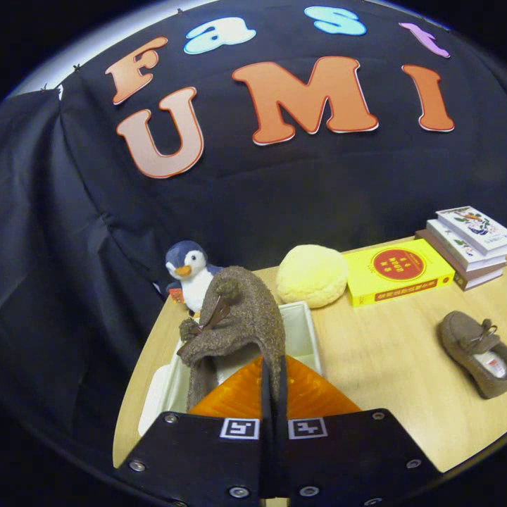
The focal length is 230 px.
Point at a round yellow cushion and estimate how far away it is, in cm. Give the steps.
Pixel: (311, 279)
Edges: (278, 268), (346, 283)
Size in the image = sqrt((346 - 278)^2 + (283 - 268)^2) = 70 px
True size ≈ 15.2 cm
Depth = focal length * true size / size in the image = 230 * 15.2 / 70 = 49.9 cm
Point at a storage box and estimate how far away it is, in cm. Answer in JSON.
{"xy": [167, 391], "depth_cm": 22.3}
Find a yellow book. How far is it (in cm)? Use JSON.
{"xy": [398, 270], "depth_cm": 50.3}
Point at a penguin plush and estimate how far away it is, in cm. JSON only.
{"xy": [189, 268], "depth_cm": 50.6}
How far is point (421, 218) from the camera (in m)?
0.674
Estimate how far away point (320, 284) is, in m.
0.463
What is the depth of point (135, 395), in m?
0.386
